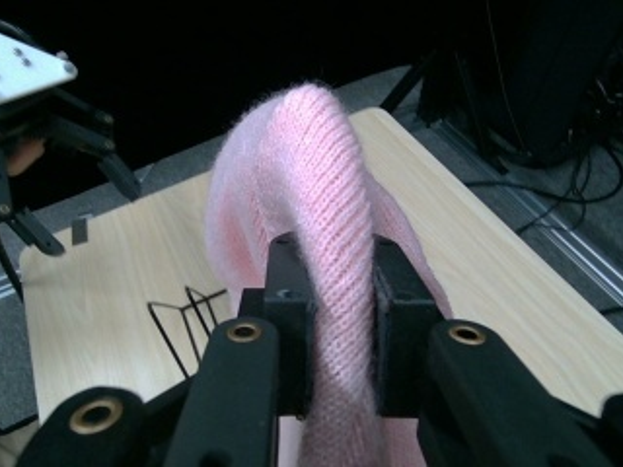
Give me the depth of the spot at 458,364.
(a) 11.4 cm
(b) 6.3 cm
(c) 20.7 cm
(d) 3.5 cm
=> (b) 6.3 cm
What's the distance from my viewpoint to the spot at 51,106?
(a) 11.5 cm
(b) 30.6 cm
(c) 18.8 cm
=> (b) 30.6 cm
Need to know the nearer one: the spot at 481,181 or the spot at 26,106.
(a) the spot at 481,181
(b) the spot at 26,106
=> (b) the spot at 26,106
Give the depth of the spot at 32,74 relative to the camera.
(a) 3.0 cm
(b) 12.4 cm
(c) 25.3 cm
(d) 6.1 cm
=> (c) 25.3 cm
is the spot at 417,72 further away than 90 cm from cam
(a) No
(b) Yes
=> (b) Yes
dist the spot at 32,74 to the spot at 417,72?
(a) 146.7 cm
(b) 219.9 cm
=> (a) 146.7 cm
How far does the spot at 413,285 lie from the point of view of this shot?
(a) 4.8 cm
(b) 8.1 cm
=> (b) 8.1 cm
